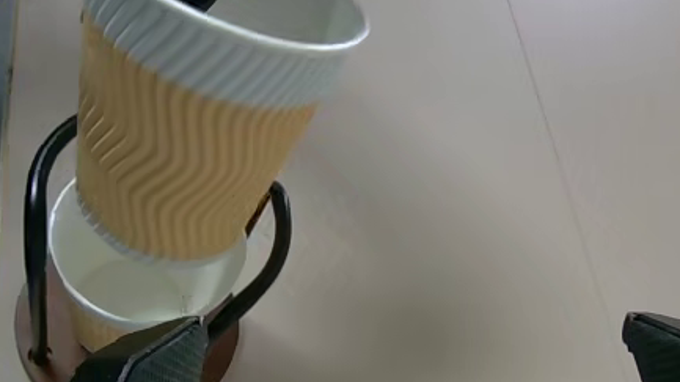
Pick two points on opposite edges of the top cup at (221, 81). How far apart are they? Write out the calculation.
Actual span ≈ 6.6 cm
Edges: (81, 78), (330, 85)
Span in the image = √((330 - 81)² + (85 - 78)²) = 249 px
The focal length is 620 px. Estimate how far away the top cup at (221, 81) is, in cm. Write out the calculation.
Depth = focal length × actual span / span in the image = 620 × 6.6 / 249 = 16.4 cm
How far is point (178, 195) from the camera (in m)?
0.180
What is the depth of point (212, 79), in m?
0.148
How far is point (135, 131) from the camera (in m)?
0.164
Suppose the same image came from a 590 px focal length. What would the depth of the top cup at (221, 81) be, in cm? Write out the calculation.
Depth = focal length × actual span / span in the image = 590 × 6.6 / 249 = 15.6 cm
